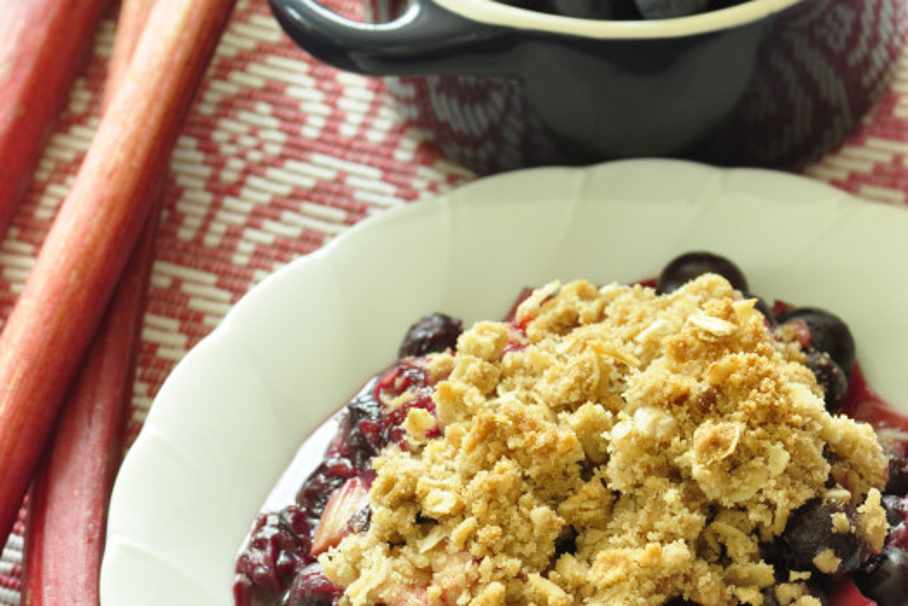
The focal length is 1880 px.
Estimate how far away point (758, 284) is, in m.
0.366
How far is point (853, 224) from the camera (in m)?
0.364
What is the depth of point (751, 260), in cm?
36.6
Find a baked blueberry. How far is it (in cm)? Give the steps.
Pixel: (822, 541)
Opposite edges: (784, 532), (869, 553)
Span in pixels = √((869 - 784)² + (553 - 532)²) = 88 px
Actual span ≈ 1.4 cm
Depth = focal length · actual span / span in pixels = 1880 · 1.4 / 88 = 29.9 cm
